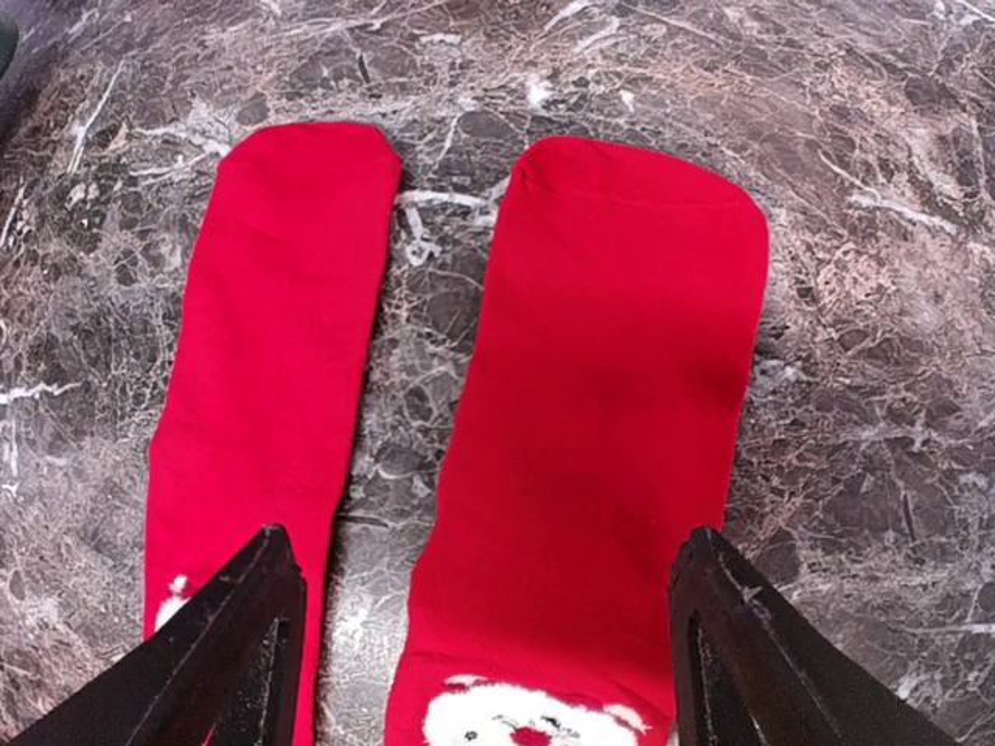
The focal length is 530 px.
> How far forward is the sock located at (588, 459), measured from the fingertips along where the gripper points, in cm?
That'd be 5.3 centimetres.
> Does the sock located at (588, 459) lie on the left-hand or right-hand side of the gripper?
Should be right.
